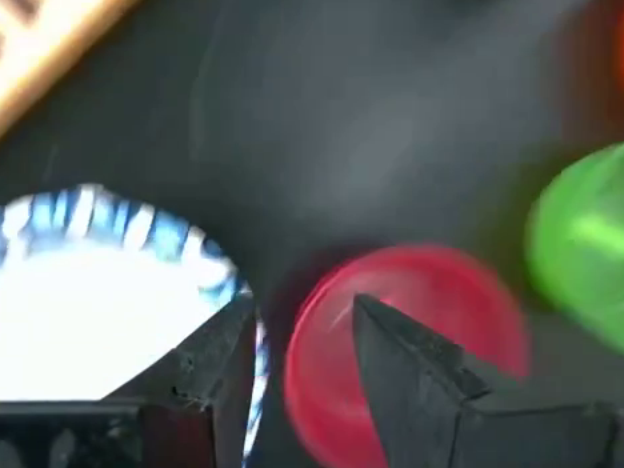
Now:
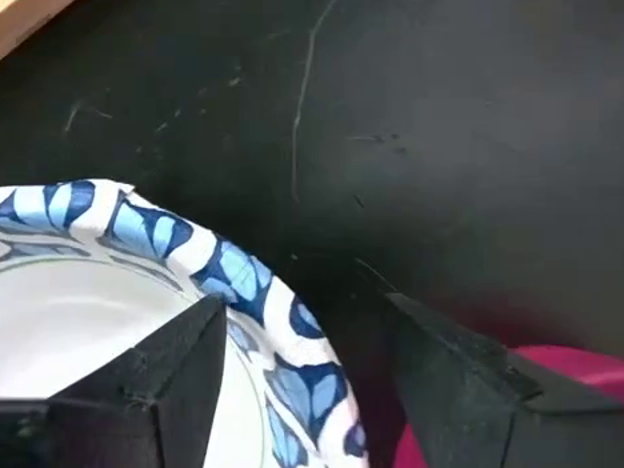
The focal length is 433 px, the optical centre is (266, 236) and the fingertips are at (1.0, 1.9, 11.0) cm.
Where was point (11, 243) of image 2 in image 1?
[30, 246]
